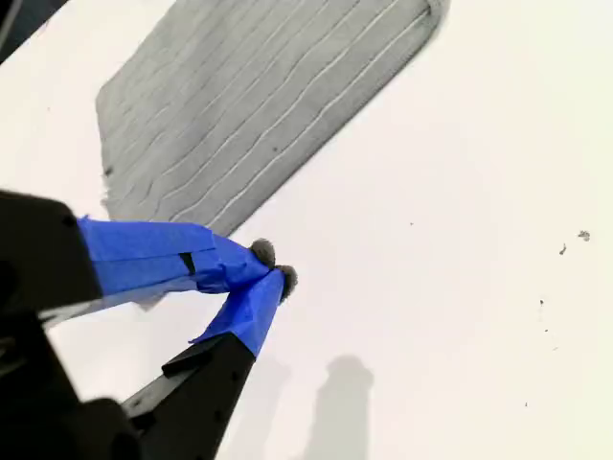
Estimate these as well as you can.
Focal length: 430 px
From the look of it, the cloth near (260, 106) is 281 millimetres from the camera.
Of the spot at (556, 64) and the spot at (129, 345), the camera is farther from the spot at (129, 345).
In this image, the depth of the spot at (578, 196) is roughly 160 millimetres.
Looking at the spot at (428, 211) and the spot at (598, 181), what sits nearer the lens is the spot at (598, 181).
The distance between the lens and the spot at (452, 381) is 167 millimetres.
The real-world distance between the spot at (129, 345) and the spot at (452, 381) is approximately 210 millimetres.
The spot at (352, 352) is at a depth of 195 millimetres.
